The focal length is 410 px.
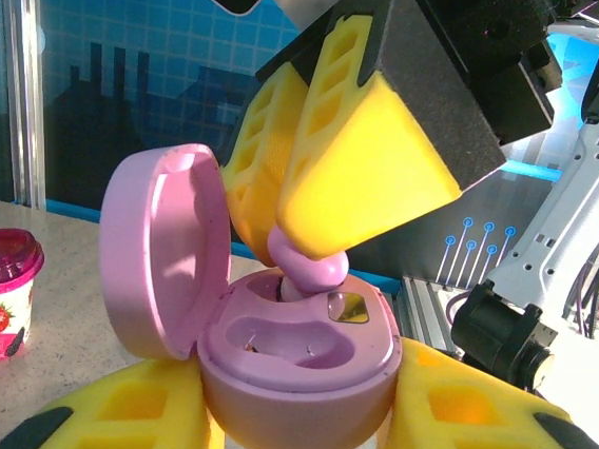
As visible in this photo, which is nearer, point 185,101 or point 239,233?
point 239,233

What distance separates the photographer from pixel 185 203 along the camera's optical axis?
0.281 feet

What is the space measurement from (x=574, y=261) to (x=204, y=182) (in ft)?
1.296

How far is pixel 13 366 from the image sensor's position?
403mm

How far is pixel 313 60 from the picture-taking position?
13.3 centimetres

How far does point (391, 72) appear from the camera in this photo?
86mm

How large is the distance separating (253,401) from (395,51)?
0.250 ft

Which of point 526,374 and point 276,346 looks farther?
point 526,374

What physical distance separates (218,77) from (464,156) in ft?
2.135

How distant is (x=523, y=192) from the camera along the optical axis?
0.680 meters

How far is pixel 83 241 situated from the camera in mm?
659

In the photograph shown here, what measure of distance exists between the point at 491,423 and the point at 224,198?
0.243 ft

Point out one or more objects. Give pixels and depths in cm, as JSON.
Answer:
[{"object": "pink charging case", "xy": [306, 387], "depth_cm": 6.5}]

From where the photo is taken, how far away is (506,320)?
385mm

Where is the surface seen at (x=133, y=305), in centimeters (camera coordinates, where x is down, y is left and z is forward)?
(1.2, 2.5, 6.2)

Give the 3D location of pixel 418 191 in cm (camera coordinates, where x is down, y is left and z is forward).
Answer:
(-0.7, -2.6, 9.0)

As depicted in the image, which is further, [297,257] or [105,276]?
[297,257]

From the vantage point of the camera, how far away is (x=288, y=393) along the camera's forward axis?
0.065 metres
